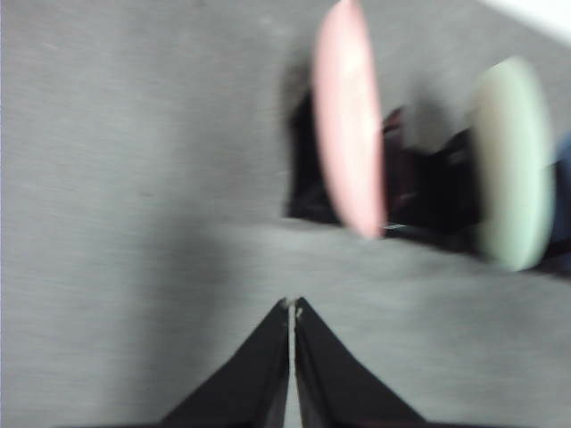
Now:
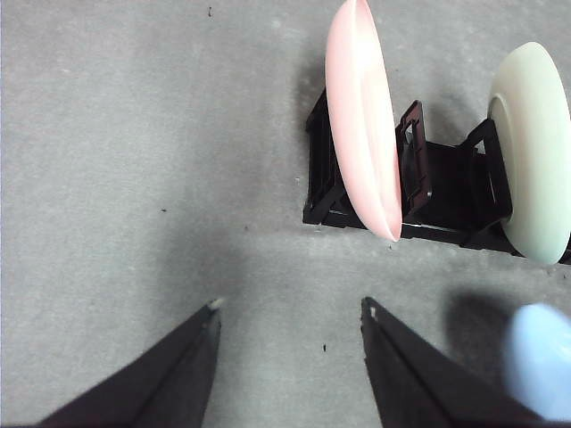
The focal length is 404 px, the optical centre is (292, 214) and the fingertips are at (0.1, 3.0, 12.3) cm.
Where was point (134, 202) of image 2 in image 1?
[116, 185]
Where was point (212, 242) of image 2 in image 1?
[192, 229]
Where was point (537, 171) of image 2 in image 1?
[507, 181]
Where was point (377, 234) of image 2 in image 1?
[357, 232]
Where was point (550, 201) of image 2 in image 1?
[518, 211]
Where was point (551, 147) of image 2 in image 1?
[522, 159]
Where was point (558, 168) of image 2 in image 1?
[526, 180]
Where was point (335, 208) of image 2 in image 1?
[315, 203]
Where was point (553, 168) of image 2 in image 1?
[522, 179]
